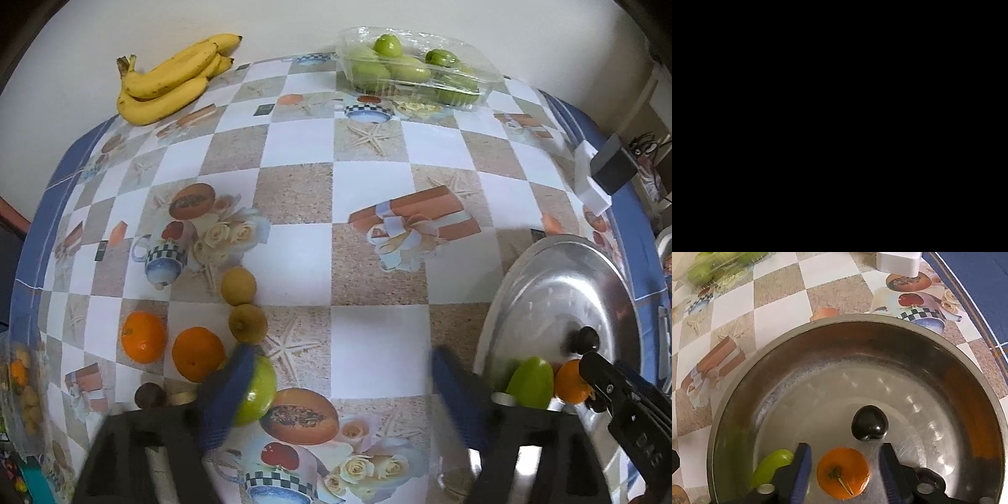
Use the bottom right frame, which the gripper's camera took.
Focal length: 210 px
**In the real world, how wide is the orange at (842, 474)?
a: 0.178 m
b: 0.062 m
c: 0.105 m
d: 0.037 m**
d

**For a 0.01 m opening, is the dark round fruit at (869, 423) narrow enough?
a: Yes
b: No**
b

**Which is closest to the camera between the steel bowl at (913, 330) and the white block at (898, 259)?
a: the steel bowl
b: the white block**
a

